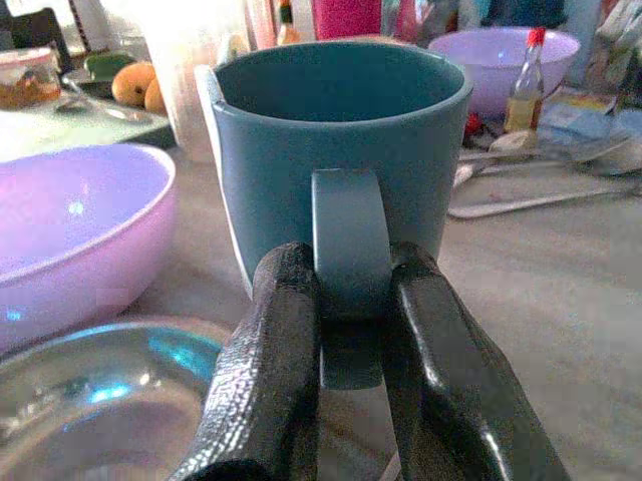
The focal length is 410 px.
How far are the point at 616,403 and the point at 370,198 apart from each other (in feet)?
0.407

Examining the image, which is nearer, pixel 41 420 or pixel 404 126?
pixel 404 126

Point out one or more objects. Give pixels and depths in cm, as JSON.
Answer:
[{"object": "mug handle", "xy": [348, 246], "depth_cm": 7.5}]

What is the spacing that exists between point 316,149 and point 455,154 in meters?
0.045

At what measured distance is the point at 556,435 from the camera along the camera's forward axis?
0.130 meters

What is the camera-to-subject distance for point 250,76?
0.137 meters

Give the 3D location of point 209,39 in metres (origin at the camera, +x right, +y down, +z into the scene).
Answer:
(-0.083, -0.149, 0.310)

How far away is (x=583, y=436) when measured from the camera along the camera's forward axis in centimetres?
12.9

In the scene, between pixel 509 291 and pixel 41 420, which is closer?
pixel 41 420

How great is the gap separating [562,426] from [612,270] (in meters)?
0.098

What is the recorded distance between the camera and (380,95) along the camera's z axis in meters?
0.155

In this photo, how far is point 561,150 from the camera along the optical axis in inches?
11.86

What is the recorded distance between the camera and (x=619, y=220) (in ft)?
0.741

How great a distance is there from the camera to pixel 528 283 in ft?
0.628

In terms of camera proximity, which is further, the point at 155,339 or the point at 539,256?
the point at 539,256

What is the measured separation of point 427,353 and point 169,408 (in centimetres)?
12.2

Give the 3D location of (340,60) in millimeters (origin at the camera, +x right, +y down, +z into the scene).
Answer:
(8, -66, 153)

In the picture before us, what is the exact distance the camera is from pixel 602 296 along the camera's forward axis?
18.0cm
